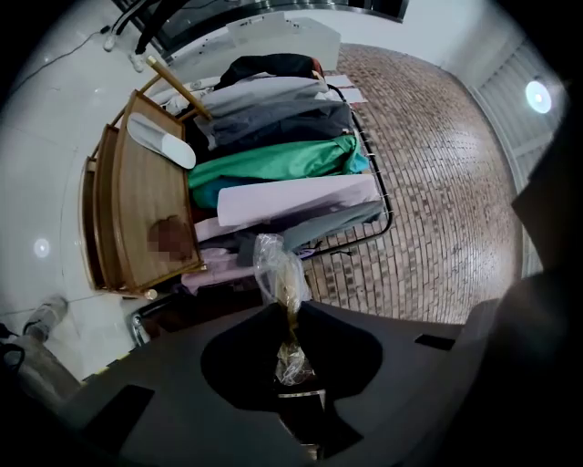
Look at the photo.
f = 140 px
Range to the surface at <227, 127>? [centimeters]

~38.1 centimeters

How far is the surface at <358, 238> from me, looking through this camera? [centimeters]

~81.1 centimeters

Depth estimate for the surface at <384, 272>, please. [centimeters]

~78.3 centimeters

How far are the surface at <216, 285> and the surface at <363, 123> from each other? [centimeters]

~144.5 centimeters

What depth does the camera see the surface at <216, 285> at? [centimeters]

~53.7 centimeters

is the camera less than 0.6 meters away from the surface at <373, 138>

No

